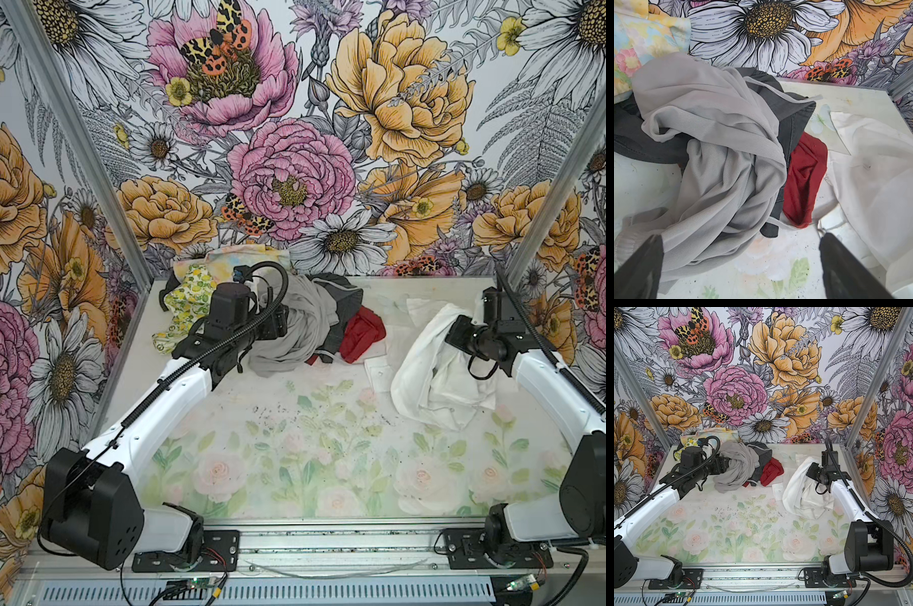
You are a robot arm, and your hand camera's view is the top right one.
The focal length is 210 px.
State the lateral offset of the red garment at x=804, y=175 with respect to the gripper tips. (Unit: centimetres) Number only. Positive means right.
12.1
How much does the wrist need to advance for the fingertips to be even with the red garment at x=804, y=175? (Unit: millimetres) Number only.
250
